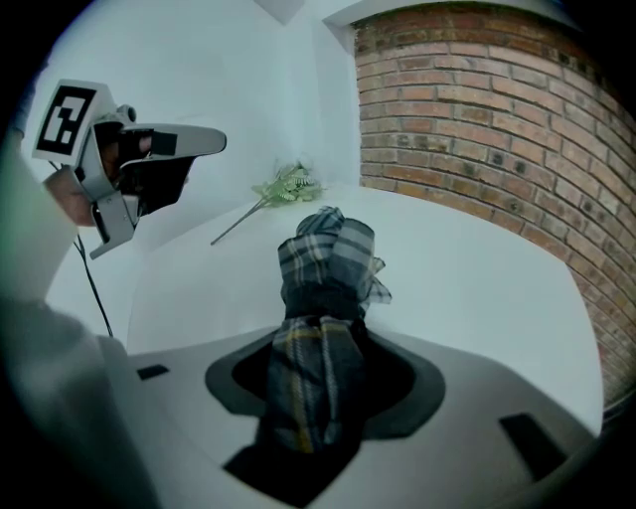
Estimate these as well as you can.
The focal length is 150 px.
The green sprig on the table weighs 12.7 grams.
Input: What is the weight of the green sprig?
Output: 12.7 grams
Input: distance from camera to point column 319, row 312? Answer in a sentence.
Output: Its depth is about 10.1 centimeters.
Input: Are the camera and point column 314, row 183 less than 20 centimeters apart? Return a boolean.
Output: False
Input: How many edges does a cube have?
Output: 12 edges
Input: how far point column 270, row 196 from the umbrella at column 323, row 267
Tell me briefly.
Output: Looks like 26.7 centimeters.
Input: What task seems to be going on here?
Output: Handling a folded plaid item
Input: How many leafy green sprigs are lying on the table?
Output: There is one leafy green sprig.
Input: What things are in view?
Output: Bundled plaid fabric item, green artificial sprig, white table, brick wall, gripper with a marker, cable
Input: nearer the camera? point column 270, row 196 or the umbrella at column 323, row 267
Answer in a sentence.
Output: The umbrella at column 323, row 267 is nearer the lens.
